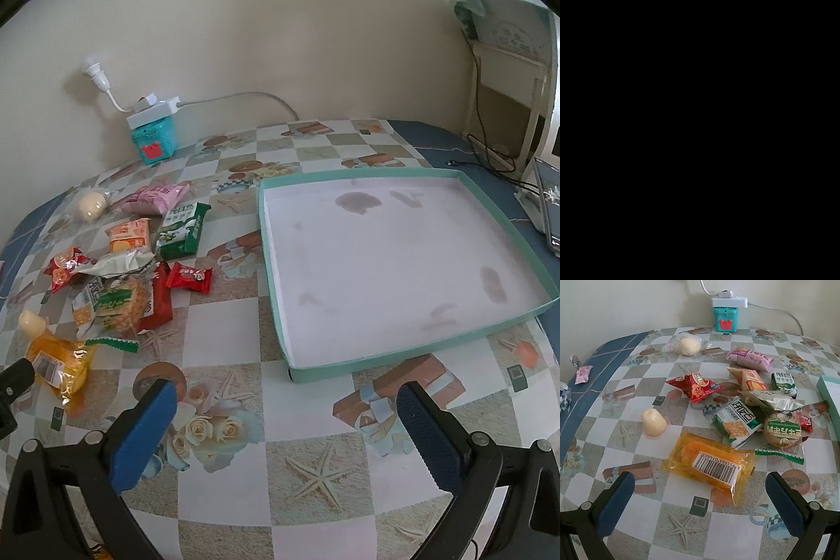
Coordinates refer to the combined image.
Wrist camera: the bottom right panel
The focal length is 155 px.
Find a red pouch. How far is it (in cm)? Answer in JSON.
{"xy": [697, 387], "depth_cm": 23.8}
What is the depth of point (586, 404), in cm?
32.3
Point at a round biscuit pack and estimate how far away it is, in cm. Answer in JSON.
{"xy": [782, 432], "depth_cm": 17.5}
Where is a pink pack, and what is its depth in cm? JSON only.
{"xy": [750, 359], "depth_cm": 29.2}
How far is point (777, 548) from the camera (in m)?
0.13
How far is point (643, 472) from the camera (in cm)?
21.3
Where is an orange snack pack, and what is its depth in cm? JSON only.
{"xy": [710, 462], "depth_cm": 16.9}
